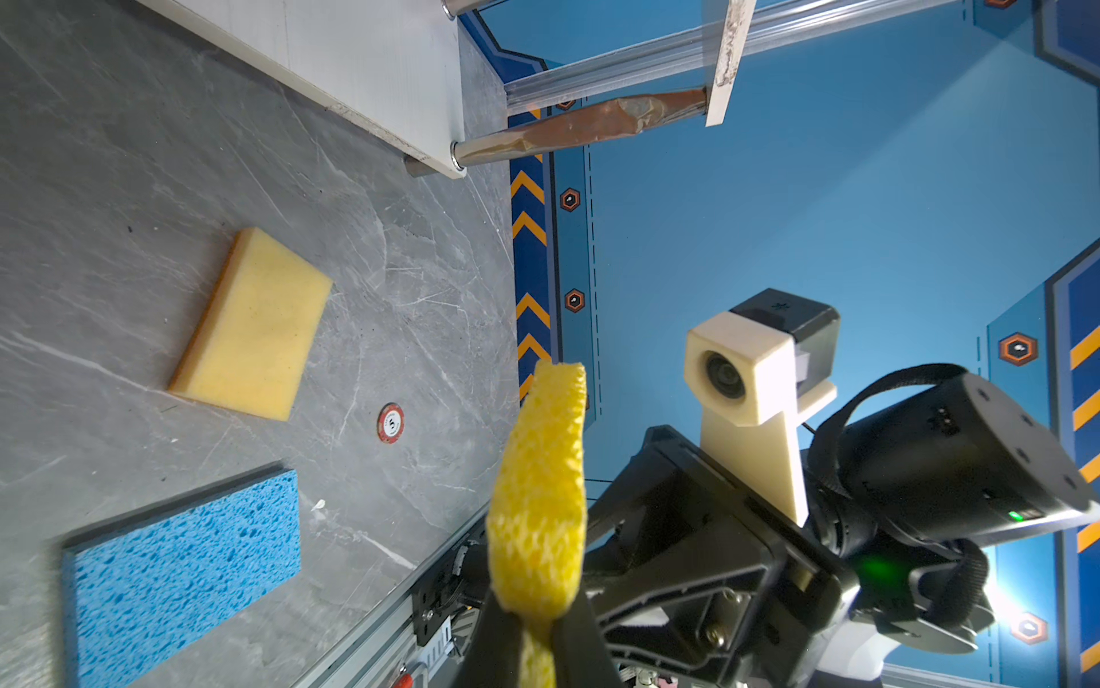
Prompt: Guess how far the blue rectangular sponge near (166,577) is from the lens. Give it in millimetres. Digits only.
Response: 223

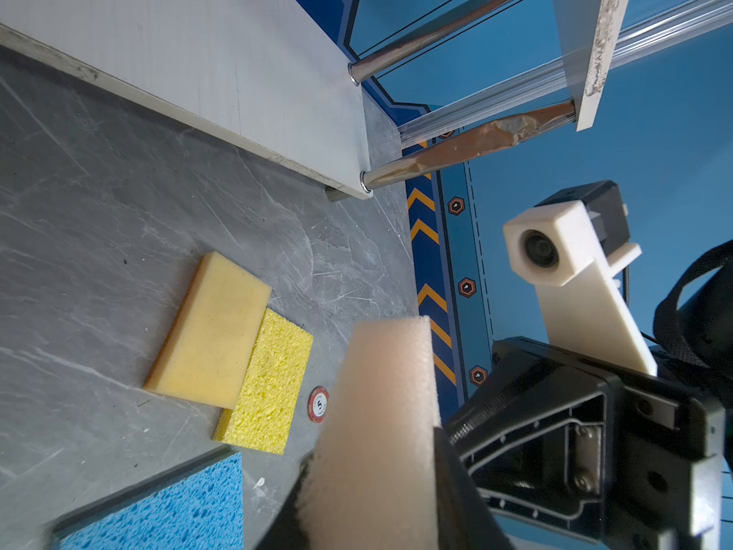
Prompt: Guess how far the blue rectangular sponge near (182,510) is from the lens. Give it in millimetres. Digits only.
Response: 234

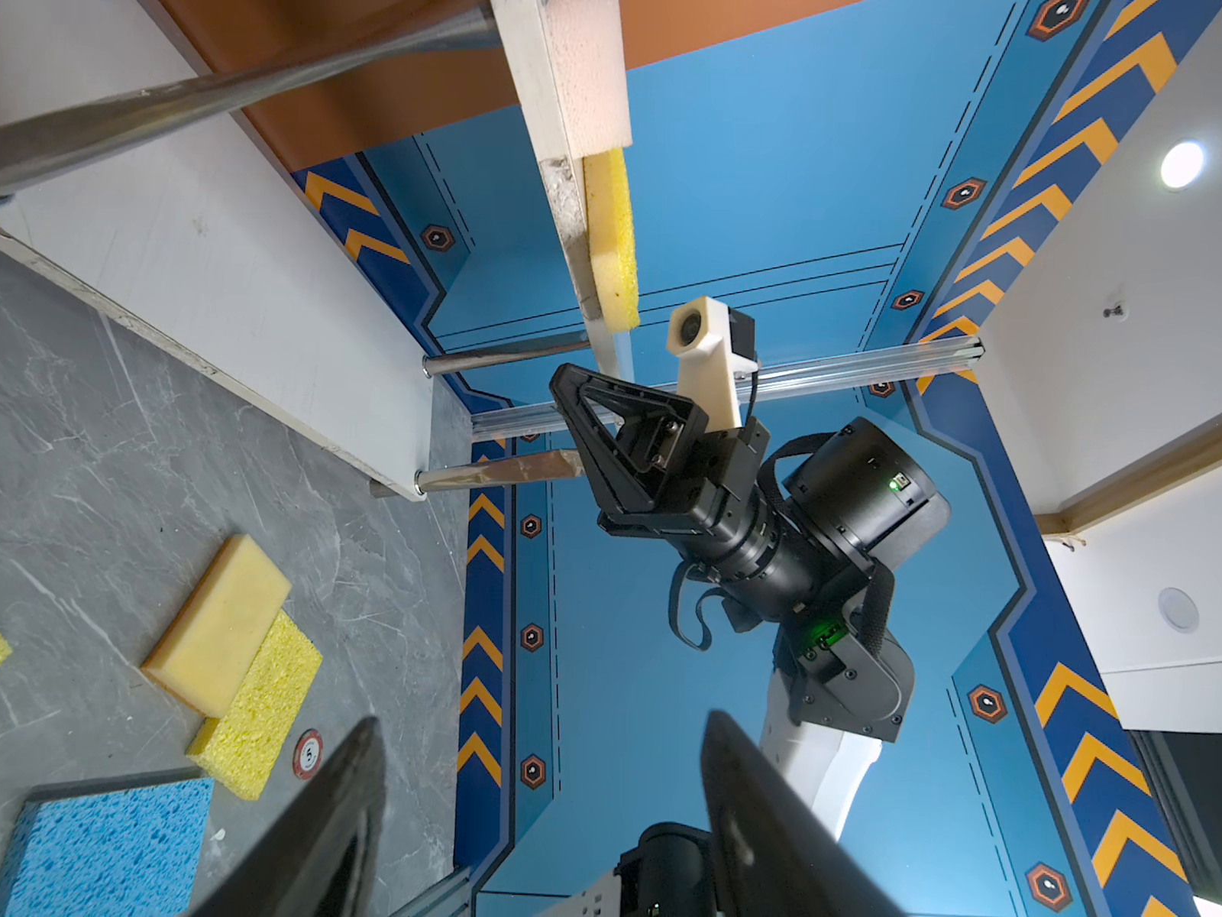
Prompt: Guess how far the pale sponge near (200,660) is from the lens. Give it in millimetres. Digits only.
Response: 385

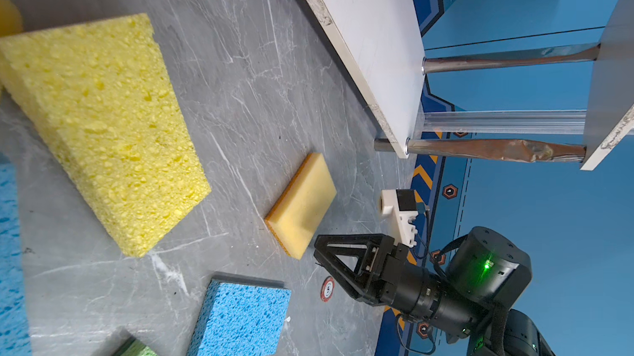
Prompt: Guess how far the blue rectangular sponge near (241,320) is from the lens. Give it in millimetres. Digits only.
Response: 297

